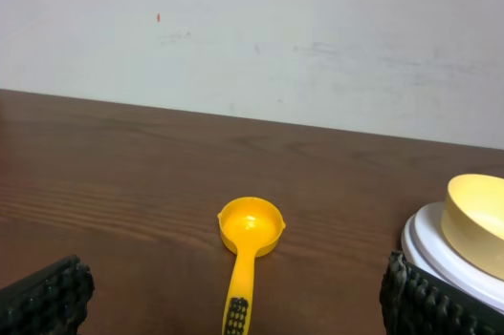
The separation between the fingertips and the pale-yellow bowl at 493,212 measures 35.5 cm.
The lateral offset of the yellow scoop at 252,225 from the gripper fingertips is 1.4 cm to the right.
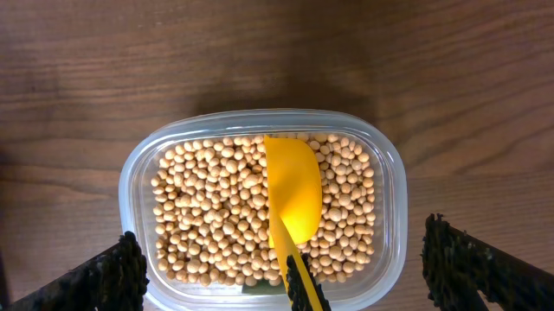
The separation between the fingertips and the yellow scoop measures 6.2 cm.
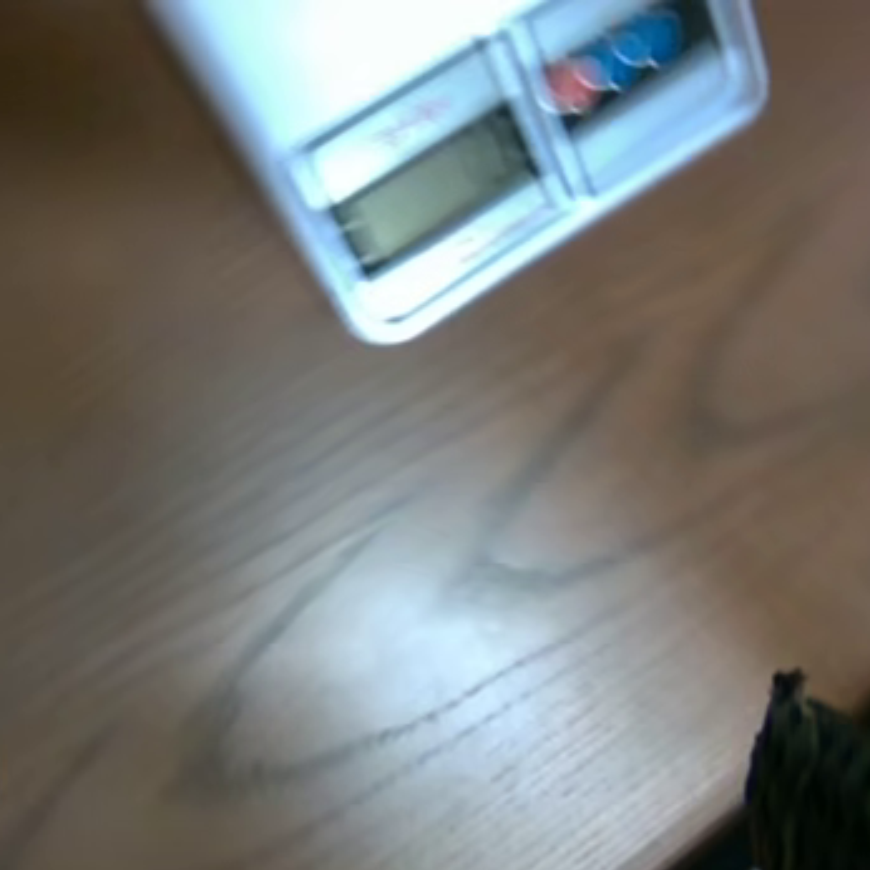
The separation between the fingertips and the scale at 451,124 measures 18.4 cm.
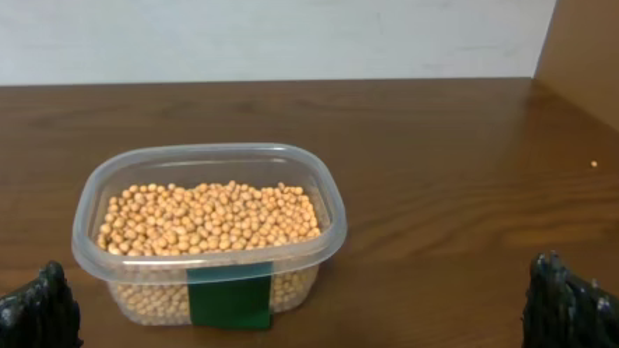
The separation between the fingertips and the green label measures 17.9 cm.
